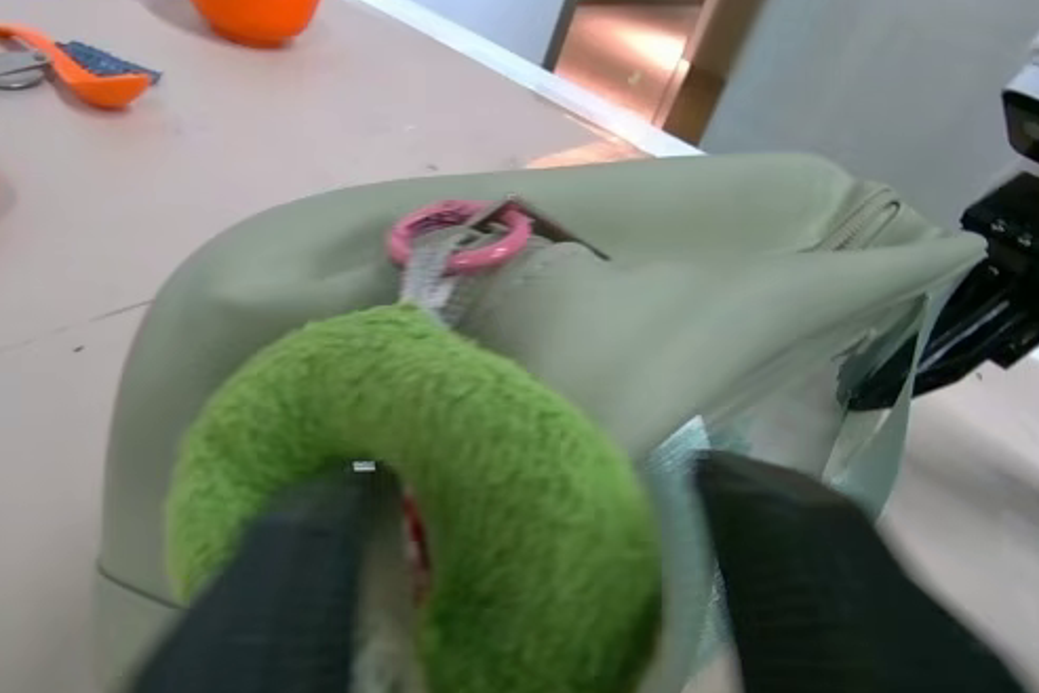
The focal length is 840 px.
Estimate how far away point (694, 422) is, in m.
0.127
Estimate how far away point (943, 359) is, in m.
0.278
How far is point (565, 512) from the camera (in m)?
0.086
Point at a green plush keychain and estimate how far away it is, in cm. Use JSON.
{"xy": [460, 502], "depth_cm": 8.8}
